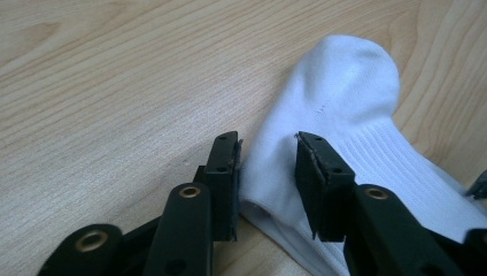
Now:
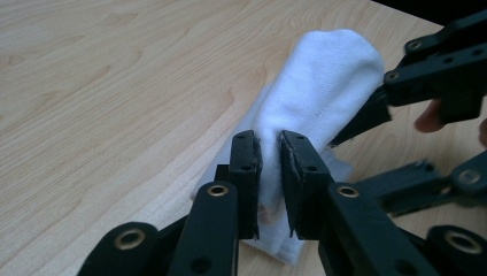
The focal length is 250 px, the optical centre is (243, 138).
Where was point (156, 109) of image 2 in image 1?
[259, 62]
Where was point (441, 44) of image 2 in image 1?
moved
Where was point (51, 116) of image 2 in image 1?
[122, 40]
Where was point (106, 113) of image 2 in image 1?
[194, 52]
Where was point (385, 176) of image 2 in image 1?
on the gripper
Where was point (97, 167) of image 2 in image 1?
[185, 132]
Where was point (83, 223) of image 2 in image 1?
hidden
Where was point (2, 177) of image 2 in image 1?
[65, 120]
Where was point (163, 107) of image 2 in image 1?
[267, 61]
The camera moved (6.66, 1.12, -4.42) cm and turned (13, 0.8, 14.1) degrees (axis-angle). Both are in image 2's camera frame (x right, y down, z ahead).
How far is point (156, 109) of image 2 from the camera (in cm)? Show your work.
Match in image 1: (259, 62)
Lens distortion: small
Corrected for the turn = (259, 62) rotated by (-13, -0.8, -14.1) degrees = (244, 119)
Shift in x = 244 − 156 = 88 px
Pixels from centre = 244 − 243 = 1 px
Depth = (focal length × move right − pixels from centre × move ahead) / shift = (250 × 6.66 − 1 × (-4.42)) / 88 = (1665 − (-4.42)) / 88 = 1669.42 / 88 = 19.0 cm
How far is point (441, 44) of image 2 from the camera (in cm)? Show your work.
Match in image 1: it moved, so can't triangulate
Depth by eye ≈ 12.3 cm
